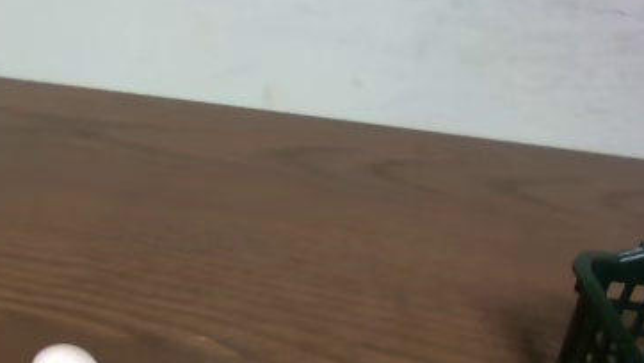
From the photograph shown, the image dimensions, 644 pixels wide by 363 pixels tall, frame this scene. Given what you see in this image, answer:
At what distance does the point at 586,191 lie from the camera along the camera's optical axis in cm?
55.3

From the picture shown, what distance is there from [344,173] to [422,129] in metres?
0.132

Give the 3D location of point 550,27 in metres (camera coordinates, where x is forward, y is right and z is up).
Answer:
(0.561, 0.203, 0.139)

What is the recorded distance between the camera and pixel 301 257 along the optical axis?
40.5 cm

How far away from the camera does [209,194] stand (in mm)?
455

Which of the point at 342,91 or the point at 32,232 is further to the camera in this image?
the point at 342,91

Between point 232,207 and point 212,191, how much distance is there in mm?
28

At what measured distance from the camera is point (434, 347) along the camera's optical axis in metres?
0.350

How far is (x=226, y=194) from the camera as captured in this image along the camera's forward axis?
46.0 cm

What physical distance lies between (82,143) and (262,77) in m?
0.190

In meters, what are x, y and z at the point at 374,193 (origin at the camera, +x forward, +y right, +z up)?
(0.496, 0.042, -0.010)

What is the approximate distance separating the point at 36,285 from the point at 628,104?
0.550m

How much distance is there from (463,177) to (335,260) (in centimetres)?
18.8

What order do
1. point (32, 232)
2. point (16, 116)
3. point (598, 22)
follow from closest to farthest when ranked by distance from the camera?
point (32, 232), point (16, 116), point (598, 22)

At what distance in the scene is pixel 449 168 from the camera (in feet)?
1.813

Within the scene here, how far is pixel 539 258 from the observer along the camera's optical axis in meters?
0.450

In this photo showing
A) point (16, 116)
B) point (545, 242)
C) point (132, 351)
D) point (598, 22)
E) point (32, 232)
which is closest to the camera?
point (132, 351)

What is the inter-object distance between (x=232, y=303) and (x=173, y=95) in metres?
0.313

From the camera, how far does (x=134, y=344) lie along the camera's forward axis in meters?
0.310

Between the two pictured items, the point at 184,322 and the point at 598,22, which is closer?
the point at 184,322

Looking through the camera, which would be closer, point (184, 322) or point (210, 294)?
point (184, 322)

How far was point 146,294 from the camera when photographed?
1.134 feet

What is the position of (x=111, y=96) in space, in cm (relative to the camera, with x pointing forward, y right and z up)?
(59.5, -22.5, 9.0)
